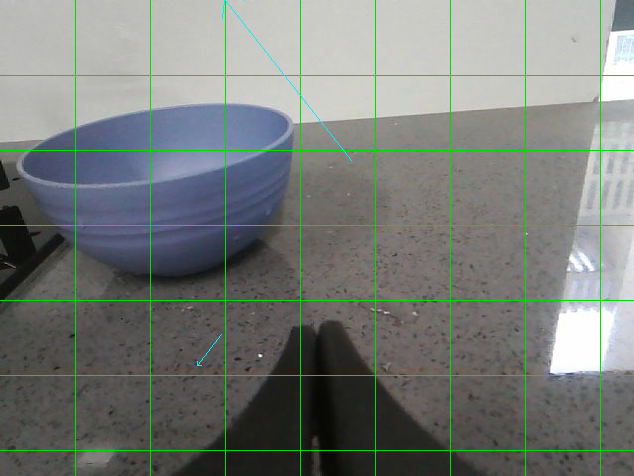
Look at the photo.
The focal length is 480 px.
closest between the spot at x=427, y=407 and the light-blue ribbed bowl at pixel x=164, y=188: The spot at x=427, y=407.
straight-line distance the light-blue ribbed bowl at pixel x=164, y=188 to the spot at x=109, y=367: 3.3 inches.
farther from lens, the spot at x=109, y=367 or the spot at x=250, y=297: The spot at x=250, y=297.
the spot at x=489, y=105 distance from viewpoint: 21.7 inches.
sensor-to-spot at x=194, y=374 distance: 8.3 inches.
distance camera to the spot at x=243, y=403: 7.7 inches.
